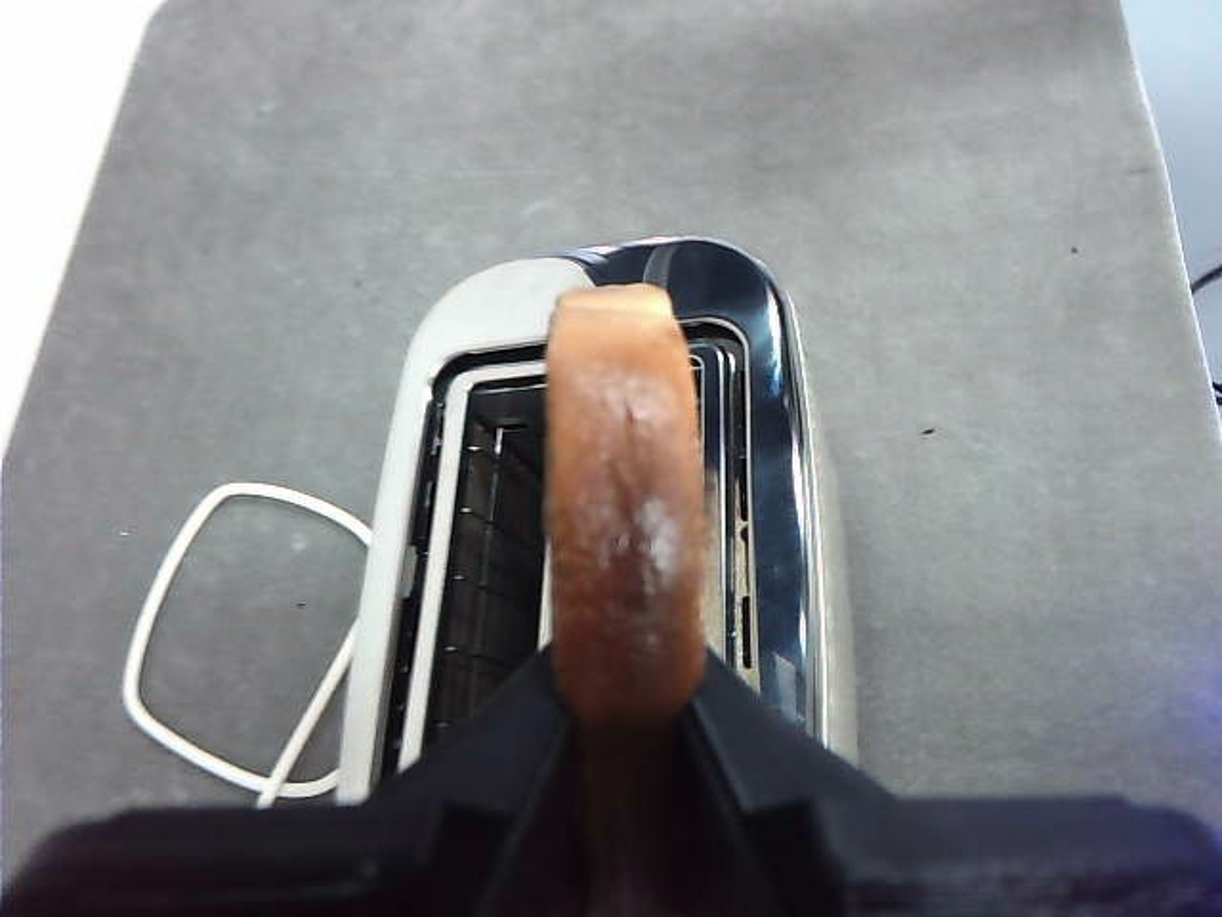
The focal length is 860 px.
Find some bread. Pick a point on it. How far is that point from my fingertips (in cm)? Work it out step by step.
Where the fingertips would meet: at (624, 635), depth ≈ 13.3 cm
Bread: at (623, 516), depth ≈ 9.1 cm
Ahead = object depth − fingertip depth = 9.1 − 13.3 = -4.2 cm
Right of the fingertips ≈ 0.0 cm
Down from the fingertips ≈ -2.1 cm
Distance = √(ahead² + right² + down²) = √((-4.2)² + 0.0² + (-2.1)²) = 4.7 cm
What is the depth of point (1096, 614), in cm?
39.6
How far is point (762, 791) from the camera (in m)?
0.080
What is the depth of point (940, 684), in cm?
40.5
